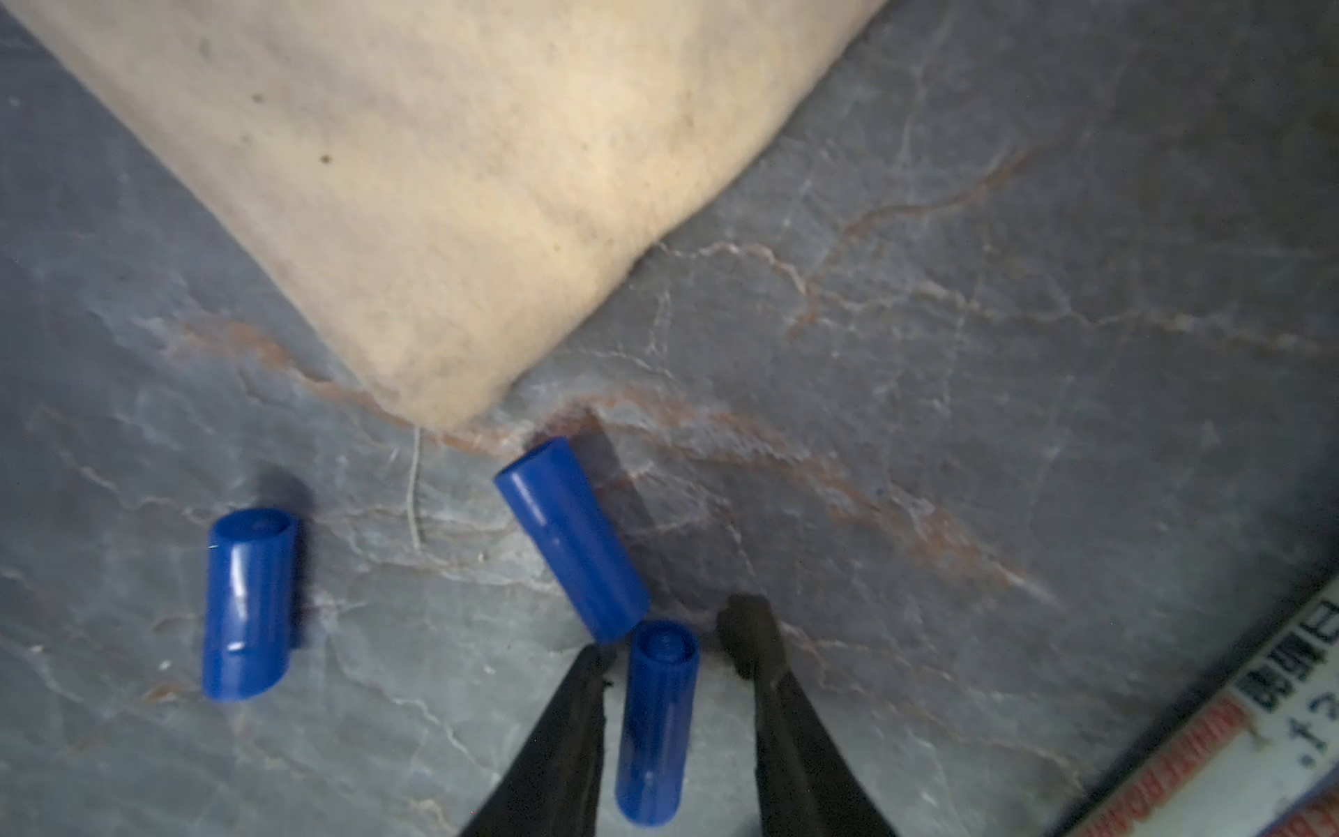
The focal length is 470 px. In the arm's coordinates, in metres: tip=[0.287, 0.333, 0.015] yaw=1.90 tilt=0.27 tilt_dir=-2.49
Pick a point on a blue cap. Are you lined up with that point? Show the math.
Blue cap: at (653, 723)
Spot straight below the gripper: (672, 671)
Error right in the image: about -0.003 m
Error up in the image: about -0.004 m
Image right, in the arm's axes = (cos(yaw), sin(yaw)) = (cos(1.90), sin(1.90)) = (-0.323, 0.946)
Image up, in the arm's axes = (-sin(yaw), cos(yaw)) = (-0.946, -0.323)
Move = error right * image right + error up * image up = -0.003 * (-0.323, 0.946) + (-0.004) * (-0.946, -0.323) = (0.005, -0.002) m
New position = tip + move = (0.287, 0.333) + (0.005, -0.002) = (0.292, 0.331) m
Length of the move = sqrt(0.005^2 + (-0.002)^2) = 0.005 m
Lined up (within 0.02 m)? 0.005 < 0.02, so yes
